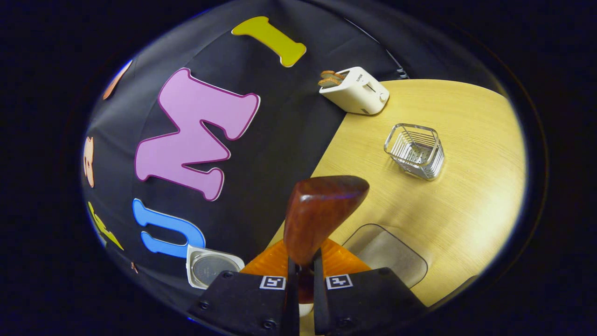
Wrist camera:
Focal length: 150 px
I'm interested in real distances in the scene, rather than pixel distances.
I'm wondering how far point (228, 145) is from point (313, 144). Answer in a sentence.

Measured point to point, point (313, 144) and point (228, 145) are 11.9 inches apart.

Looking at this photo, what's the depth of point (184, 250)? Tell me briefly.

The z-distance from the camera to point (184, 250) is 14.4 inches.

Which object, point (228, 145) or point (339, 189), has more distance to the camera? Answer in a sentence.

Comparing point (228, 145) with point (339, 189), the object at greater depth is point (228, 145).

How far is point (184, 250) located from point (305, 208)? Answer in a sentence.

The real-world distance between point (184, 250) and point (305, 208) is approximately 24.3 inches.

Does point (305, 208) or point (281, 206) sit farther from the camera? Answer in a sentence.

Of point (305, 208) and point (281, 206), the more distant from the viewpoint is point (281, 206).

